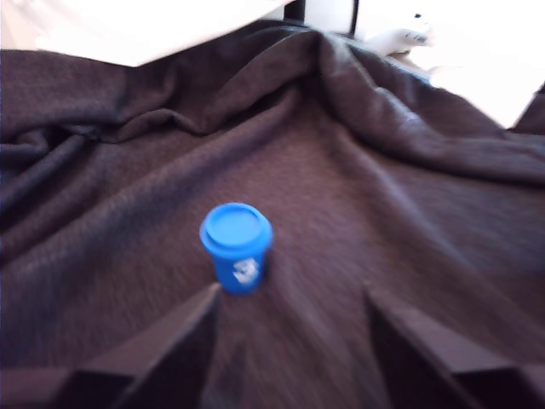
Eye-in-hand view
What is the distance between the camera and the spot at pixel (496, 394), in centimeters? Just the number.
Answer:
6.3
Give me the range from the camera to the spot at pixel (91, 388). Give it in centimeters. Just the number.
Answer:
6.2
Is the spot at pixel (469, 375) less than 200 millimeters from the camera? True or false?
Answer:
true
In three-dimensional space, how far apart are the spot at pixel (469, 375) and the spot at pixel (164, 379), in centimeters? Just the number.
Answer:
6.4
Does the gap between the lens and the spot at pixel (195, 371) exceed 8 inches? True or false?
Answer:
false
